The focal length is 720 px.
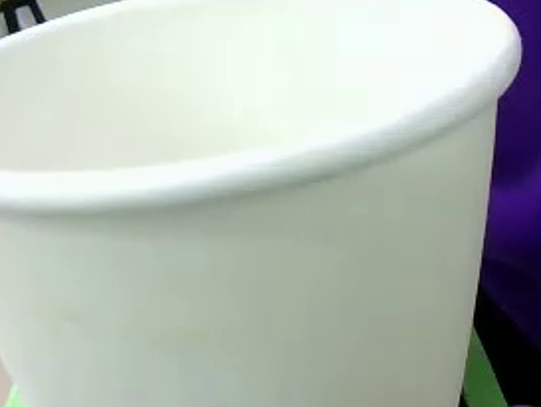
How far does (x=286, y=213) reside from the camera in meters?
0.066

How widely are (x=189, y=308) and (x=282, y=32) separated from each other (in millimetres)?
76

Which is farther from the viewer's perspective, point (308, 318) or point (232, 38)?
point (232, 38)

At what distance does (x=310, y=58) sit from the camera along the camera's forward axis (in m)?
0.131

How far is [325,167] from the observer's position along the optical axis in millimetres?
63

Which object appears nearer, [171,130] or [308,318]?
[308,318]

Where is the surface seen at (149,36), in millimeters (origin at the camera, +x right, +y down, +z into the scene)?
(-23, -32, 136)

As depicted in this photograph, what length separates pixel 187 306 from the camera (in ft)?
0.231

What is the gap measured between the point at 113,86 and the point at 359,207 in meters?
0.079

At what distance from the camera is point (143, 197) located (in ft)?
0.205

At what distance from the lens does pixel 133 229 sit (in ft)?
0.213

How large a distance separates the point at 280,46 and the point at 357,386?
7.3 centimetres

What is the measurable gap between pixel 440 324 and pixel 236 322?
1.14 inches

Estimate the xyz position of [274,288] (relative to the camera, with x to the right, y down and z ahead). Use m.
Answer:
(0.000, 0.008, 0.070)

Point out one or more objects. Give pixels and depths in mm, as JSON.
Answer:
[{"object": "cup", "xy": [232, 271], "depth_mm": 68}]

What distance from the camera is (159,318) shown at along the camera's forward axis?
71 mm

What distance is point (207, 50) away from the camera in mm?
137
